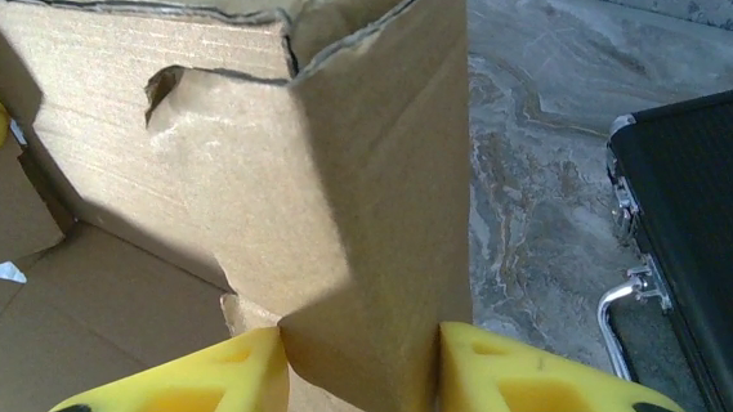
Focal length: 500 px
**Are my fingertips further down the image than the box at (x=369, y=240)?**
Yes.

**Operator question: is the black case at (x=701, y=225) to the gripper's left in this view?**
No.

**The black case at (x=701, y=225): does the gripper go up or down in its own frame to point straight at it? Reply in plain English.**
It's down.

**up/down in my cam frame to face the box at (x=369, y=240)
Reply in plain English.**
That's a move up.

